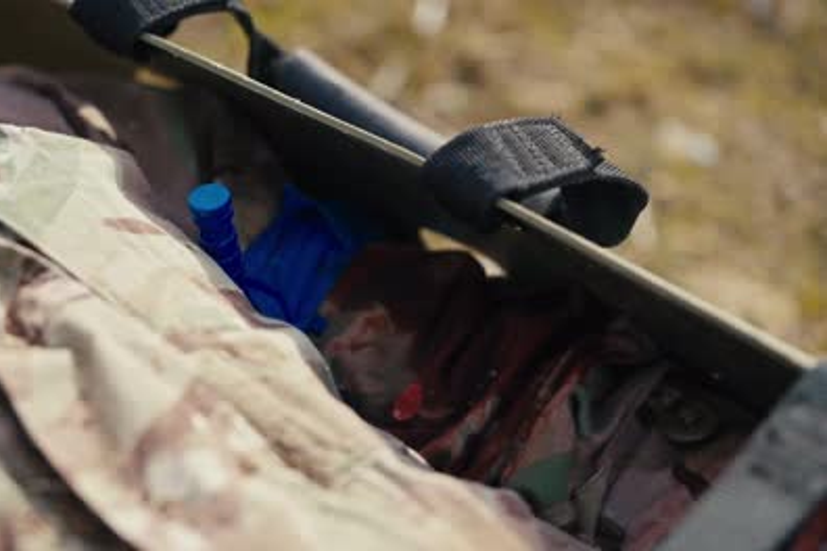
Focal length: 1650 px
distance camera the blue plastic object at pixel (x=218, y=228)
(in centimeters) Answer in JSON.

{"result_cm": 93.0}

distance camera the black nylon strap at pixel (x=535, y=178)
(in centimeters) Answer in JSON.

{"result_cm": 85.9}

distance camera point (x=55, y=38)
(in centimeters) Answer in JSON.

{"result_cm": 111.6}

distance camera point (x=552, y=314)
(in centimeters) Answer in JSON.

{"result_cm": 95.1}

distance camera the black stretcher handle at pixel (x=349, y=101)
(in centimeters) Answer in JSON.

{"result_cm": 103.9}

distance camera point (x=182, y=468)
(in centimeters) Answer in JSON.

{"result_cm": 75.3}

